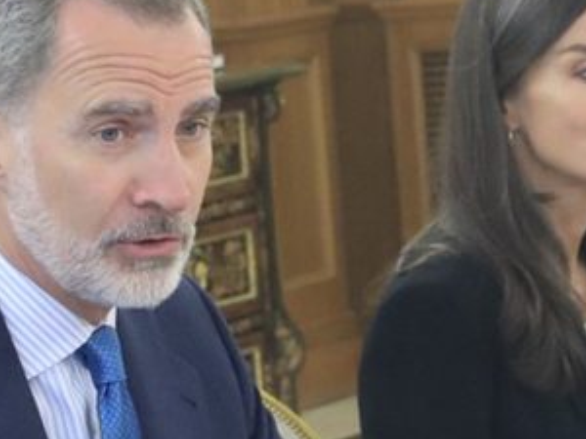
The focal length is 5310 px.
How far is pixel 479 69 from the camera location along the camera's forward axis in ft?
18.6

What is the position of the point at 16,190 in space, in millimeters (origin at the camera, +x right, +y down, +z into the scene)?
(-206, -22, 3957)

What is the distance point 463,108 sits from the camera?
18.7 ft

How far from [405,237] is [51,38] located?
30.3ft

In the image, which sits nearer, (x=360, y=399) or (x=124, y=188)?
(x=124, y=188)

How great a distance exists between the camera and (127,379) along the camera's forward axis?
4208mm

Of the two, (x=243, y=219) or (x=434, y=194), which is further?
(x=243, y=219)

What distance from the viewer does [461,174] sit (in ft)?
18.7

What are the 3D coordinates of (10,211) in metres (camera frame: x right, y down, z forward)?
(-0.21, -0.01, 3.99)

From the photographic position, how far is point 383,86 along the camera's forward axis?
517 inches

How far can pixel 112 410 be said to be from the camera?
4.13 metres

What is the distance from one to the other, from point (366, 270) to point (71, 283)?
30.8 ft

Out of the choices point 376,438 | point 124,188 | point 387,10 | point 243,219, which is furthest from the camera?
point 387,10

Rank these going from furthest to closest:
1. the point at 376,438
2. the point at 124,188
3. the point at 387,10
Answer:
the point at 387,10 > the point at 376,438 > the point at 124,188

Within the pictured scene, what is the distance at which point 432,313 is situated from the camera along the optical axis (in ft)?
18.1

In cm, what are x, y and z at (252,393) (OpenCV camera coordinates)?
(-3, 15, 455)

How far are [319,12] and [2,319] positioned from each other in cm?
900

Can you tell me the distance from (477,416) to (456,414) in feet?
0.09

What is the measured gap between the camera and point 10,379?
3.94 m

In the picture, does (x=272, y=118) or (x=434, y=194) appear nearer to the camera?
(x=434, y=194)

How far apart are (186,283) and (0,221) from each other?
524mm

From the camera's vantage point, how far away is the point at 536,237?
5636 millimetres

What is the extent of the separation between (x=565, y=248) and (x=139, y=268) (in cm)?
190
